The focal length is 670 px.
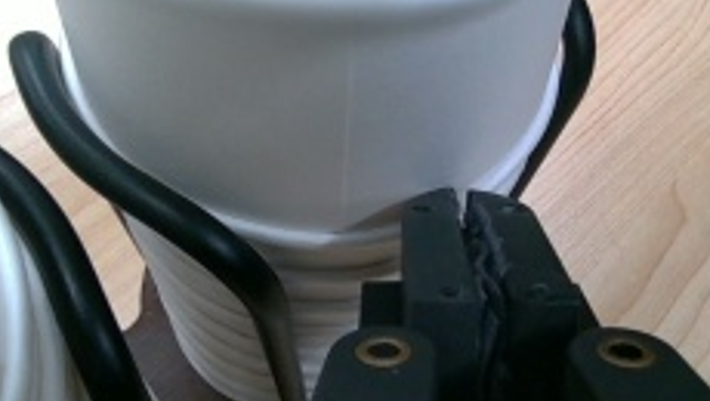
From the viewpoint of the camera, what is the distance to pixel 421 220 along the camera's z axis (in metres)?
0.09

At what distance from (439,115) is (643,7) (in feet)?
0.89

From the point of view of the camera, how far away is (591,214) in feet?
0.84

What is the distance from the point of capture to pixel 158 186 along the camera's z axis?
10.0 centimetres

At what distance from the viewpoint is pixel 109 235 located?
24.0 centimetres

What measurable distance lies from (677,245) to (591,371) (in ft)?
0.69

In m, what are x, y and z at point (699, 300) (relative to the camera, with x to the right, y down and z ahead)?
(0.128, 0.037, 0.240)

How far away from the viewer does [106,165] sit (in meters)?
0.10

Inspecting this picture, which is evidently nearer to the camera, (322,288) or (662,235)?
(322,288)

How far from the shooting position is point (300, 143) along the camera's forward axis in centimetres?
9.3

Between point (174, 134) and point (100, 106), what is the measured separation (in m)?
0.02

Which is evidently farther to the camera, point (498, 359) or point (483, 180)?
point (483, 180)

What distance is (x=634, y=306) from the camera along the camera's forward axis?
23.6 centimetres

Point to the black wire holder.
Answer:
[143,192]

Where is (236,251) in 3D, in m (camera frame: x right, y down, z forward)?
(-0.016, 0.007, 0.091)

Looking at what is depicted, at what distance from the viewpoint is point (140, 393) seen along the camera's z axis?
0.296ft

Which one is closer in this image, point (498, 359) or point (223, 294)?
point (498, 359)

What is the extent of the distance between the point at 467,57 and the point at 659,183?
0.21 m
